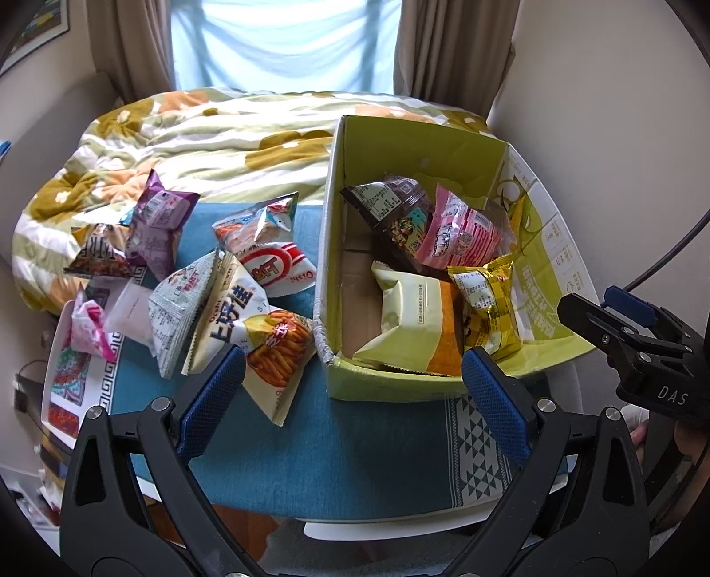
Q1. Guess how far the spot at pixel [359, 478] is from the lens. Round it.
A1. 20 cm

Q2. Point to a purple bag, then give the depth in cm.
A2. [158, 227], 26 cm

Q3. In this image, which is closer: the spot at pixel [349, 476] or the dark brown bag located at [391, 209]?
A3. the spot at pixel [349, 476]

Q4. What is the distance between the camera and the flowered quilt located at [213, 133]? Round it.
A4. 78 cm

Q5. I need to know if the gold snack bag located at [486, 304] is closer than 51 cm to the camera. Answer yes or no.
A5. yes

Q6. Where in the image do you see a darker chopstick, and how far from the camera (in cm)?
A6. I don't see the darker chopstick anywhere in the frame.

